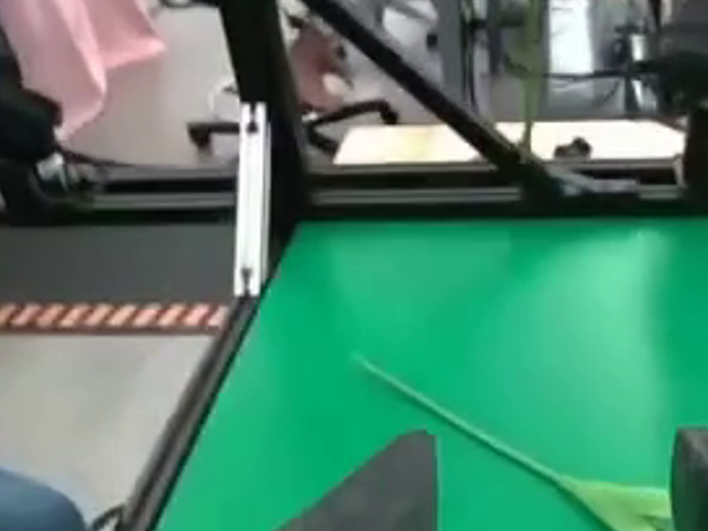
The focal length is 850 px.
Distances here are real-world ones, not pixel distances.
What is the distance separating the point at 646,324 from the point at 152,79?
338.8 centimetres

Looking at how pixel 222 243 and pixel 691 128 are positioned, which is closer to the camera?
pixel 691 128

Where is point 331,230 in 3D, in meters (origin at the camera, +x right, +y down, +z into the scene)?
(-0.017, -0.029, 0.741)

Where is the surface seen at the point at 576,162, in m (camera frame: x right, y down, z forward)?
(0.198, -0.091, 0.742)

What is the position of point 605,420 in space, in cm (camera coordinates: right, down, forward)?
(15.3, 9.4, 49.6)

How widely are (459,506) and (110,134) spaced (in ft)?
10.032

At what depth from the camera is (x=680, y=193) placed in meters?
0.669

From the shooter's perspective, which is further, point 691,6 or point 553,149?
point 553,149

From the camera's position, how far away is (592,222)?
69.0 cm

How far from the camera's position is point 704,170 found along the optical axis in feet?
2.150

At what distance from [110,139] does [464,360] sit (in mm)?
2920

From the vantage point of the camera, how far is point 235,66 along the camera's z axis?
70.1cm

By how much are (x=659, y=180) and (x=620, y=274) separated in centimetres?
14.3

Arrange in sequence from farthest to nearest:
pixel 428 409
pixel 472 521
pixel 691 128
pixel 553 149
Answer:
1. pixel 553 149
2. pixel 691 128
3. pixel 428 409
4. pixel 472 521

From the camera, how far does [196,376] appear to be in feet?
1.979

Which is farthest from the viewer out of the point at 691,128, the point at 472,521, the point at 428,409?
the point at 691,128

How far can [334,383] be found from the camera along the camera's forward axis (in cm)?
56.8

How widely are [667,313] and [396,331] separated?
19.2 centimetres

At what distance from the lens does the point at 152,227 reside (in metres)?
0.815

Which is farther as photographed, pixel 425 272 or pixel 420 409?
pixel 425 272

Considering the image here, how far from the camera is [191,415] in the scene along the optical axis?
569mm

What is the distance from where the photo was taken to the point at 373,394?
1.815ft

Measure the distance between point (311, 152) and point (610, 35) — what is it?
2071 mm
